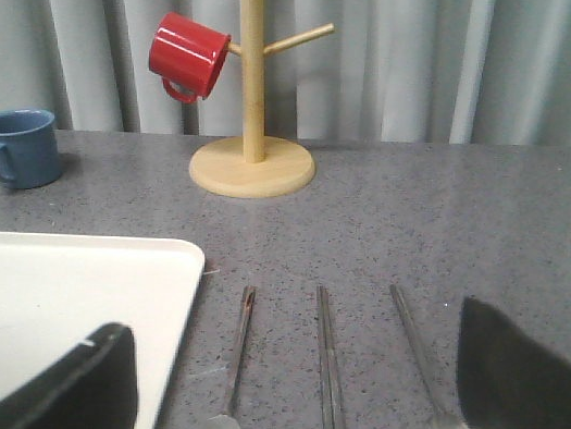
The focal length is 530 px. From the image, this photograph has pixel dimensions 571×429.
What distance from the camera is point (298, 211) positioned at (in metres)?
0.56

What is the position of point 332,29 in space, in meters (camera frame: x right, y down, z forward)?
(0.048, -0.188, 0.546)

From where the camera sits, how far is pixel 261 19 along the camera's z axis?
552 mm

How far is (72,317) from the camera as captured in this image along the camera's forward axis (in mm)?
411

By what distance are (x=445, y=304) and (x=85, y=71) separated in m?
0.54

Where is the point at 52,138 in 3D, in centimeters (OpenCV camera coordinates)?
(-25.6, -8.3, 59.5)

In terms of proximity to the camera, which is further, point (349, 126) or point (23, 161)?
point (349, 126)

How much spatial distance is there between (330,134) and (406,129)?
10.0cm

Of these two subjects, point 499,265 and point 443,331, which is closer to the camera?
point 443,331

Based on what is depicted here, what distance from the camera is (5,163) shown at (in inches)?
22.27

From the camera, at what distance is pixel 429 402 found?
0.35 metres

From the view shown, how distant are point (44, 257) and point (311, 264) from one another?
0.23m

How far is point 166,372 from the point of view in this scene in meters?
0.35

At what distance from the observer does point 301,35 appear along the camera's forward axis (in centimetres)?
55.2

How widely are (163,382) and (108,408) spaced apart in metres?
0.26

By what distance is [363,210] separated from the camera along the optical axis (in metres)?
0.56

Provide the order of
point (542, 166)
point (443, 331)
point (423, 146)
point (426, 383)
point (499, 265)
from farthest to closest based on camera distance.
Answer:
point (423, 146) → point (542, 166) → point (499, 265) → point (443, 331) → point (426, 383)

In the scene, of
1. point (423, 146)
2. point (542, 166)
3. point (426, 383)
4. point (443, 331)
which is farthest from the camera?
point (423, 146)

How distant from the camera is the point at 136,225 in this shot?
52.4cm

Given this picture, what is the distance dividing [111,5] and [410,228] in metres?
0.47

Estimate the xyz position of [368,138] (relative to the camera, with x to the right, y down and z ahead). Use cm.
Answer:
(11.2, -10.2, 72.3)

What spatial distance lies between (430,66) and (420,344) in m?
0.40

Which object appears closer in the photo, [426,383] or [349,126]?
[426,383]
